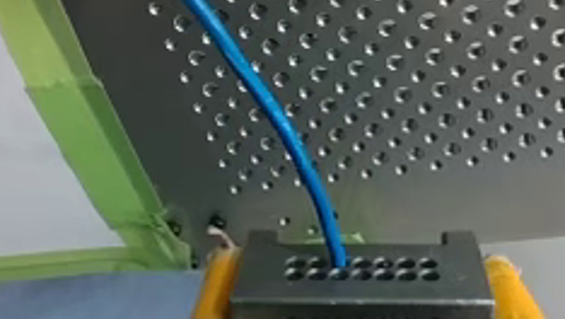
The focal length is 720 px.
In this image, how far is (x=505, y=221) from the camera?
42.0 cm

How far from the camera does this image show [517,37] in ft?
1.142

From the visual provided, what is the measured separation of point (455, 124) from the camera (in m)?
0.381

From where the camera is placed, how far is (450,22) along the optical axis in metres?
0.344

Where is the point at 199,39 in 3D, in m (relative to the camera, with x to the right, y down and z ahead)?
(-0.042, -0.060, 0.374)

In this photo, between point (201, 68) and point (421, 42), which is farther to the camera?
point (201, 68)

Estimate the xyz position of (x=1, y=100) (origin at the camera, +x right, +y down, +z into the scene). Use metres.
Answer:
(-0.155, -0.033, 0.422)

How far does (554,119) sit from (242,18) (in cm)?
16.8

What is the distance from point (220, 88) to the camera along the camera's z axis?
0.391m

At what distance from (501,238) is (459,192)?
0.150ft

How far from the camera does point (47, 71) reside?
40.2 cm

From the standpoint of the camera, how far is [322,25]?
0.358 meters

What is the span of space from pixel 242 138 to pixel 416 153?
3.85 inches

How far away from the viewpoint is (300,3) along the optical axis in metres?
0.355

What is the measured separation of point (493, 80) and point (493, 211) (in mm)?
92

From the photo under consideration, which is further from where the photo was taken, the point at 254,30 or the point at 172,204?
the point at 172,204

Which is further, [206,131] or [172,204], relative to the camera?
[172,204]

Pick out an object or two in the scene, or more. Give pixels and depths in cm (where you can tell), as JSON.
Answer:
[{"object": "silver metal table", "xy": [563, 42], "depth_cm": 34.3}, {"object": "thin blue round cable", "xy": [237, 66]}, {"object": "black rectangular plastic connector", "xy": [358, 315]}]
